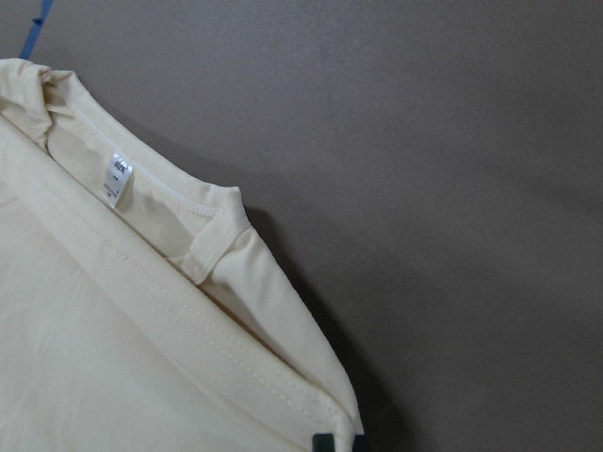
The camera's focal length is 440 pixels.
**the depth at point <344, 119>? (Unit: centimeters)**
Approx. 20.1 cm

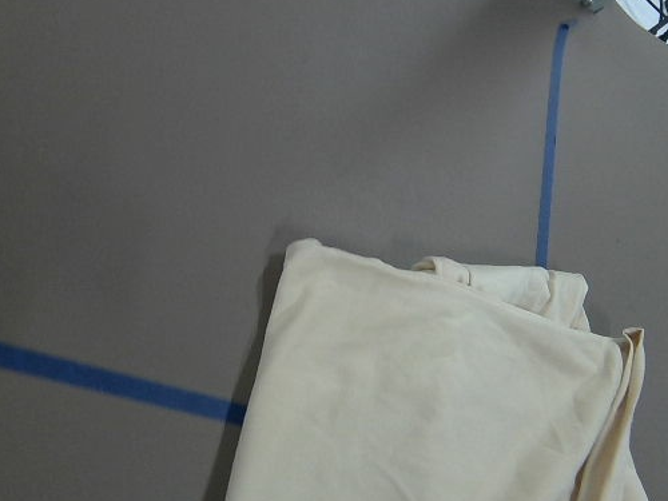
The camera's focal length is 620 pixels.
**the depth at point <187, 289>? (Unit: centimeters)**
Approx. 29.1 cm

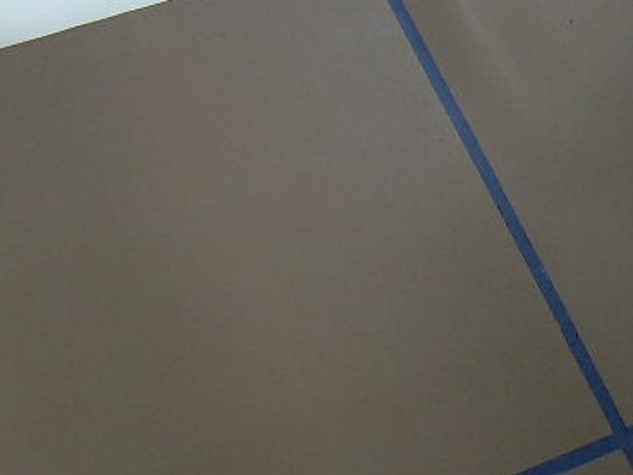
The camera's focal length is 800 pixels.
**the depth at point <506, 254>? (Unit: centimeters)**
Approx. 55.0 cm

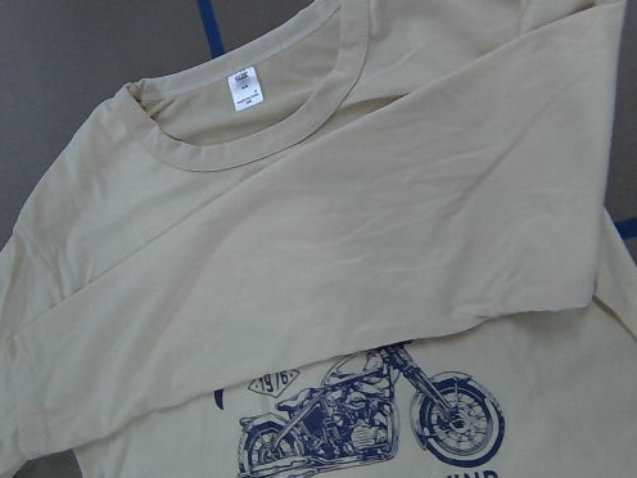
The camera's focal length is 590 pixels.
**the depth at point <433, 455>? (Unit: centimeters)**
Approx. 35.4 cm

